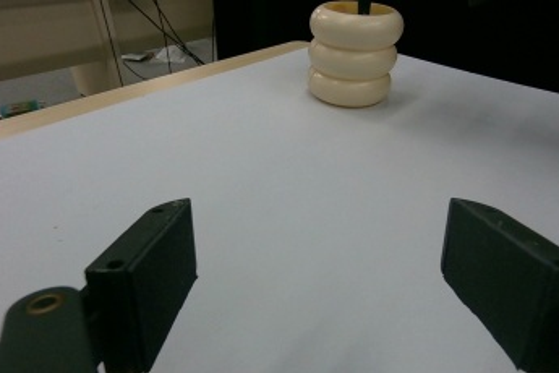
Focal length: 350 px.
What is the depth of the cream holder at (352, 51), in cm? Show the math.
Actual size: about 9.9 cm
Opposite edges: (308, 51), (395, 57)
Size in pixels = sqrt((395 - 308)^2 + (57 - 51)^2) = 87 px
Distance = focal length * actual size / size in pixels = 350 * 9.9 / 87 = 39.8 cm
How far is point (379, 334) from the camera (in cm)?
19.1
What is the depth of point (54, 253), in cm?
22.0
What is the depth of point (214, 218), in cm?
25.7
